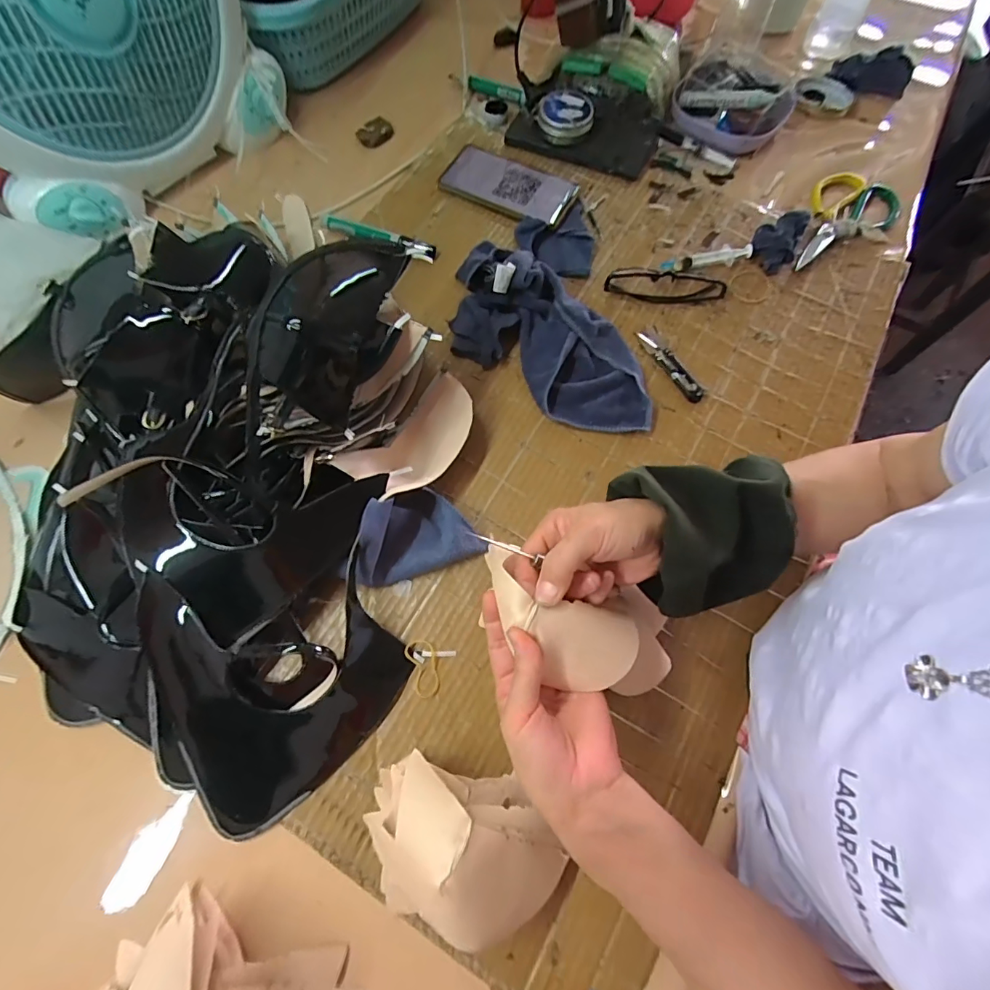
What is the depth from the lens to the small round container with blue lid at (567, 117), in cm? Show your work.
Opposite edges: (533, 117), (594, 117)
Actual span across the line of sight ~ 7.6 cm
Span in pixels = 594 - 533 = 61 px
Focal length ~ 470 px
Depth = focal length * actual span / span in pixels = 470 * 7.6 / 61 = 58.6 cm
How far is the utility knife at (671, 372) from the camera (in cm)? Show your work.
Opposite edges: (641, 331), (700, 401)
Actual span across the line of sight ~ 9.7 cm
Span in pixels = sqrt((700 - 641)**2 + (401 - 331)**2) = 92 px
Depth = focal length * actual span / span in pixels = 470 * 9.7 / 92 = 49.6 cm
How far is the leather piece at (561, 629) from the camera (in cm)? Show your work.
Opposite edges: (484, 560), (639, 642)
Actual span across the line of sight ~ 11.7 cm
Span in pixels = sqrt((639 - 484)**2 + (642 - 560)**2) = 175 px
Depth = focal length * actual span / span in pixels = 470 * 11.7 / 175 = 31.4 cm
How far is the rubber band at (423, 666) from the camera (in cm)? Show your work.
Opposite edges: (419, 641), (430, 698)
Actual span across the line of sight ~ 4.9 cm
Span in pixels = sqrt((430 - 419)**2 + (698 - 641)**2) = 58 px
Depth = focal length * actual span / span in pixels = 470 * 4.9 / 58 = 39.7 cm
